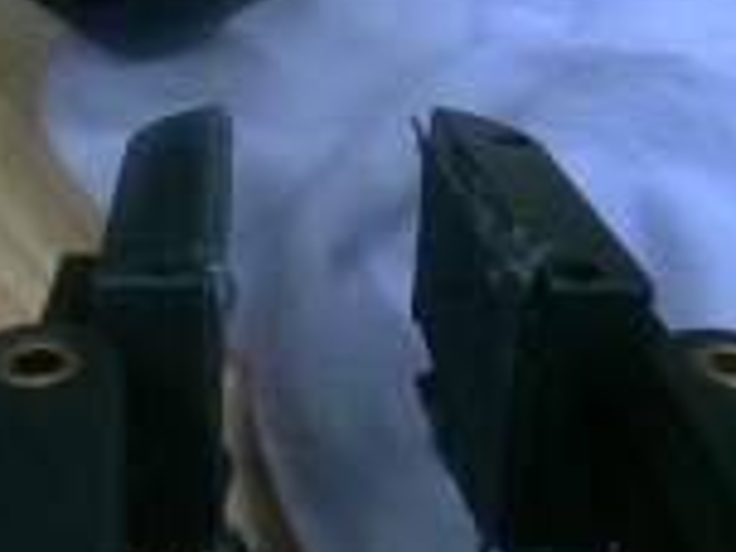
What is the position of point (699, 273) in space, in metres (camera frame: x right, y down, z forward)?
(0.032, -0.001, 0.108)

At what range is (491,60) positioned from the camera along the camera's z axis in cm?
11.7

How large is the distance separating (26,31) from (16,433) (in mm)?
87

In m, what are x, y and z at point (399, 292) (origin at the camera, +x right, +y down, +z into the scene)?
(0.003, 0.001, 0.104)

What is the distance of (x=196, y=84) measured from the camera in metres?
0.117

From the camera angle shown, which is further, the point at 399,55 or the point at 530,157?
the point at 399,55

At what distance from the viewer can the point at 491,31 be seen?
130 millimetres

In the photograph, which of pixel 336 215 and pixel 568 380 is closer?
pixel 568 380

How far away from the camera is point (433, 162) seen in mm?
92

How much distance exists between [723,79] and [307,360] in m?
0.053

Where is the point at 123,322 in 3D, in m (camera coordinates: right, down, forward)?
(-0.017, 0.003, 0.071)

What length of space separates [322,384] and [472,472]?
0.021 meters

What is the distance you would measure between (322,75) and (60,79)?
0.108 feet

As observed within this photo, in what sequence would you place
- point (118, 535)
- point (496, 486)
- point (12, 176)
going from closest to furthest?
point (118, 535) → point (496, 486) → point (12, 176)

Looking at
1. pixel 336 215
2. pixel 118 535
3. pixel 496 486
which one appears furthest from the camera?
pixel 336 215

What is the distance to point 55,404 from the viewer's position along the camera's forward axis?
64mm

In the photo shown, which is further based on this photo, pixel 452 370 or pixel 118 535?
pixel 452 370

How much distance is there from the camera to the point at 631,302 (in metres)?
0.073

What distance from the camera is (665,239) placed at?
4.37 inches

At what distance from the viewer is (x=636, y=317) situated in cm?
7.3

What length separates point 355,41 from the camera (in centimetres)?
12.6
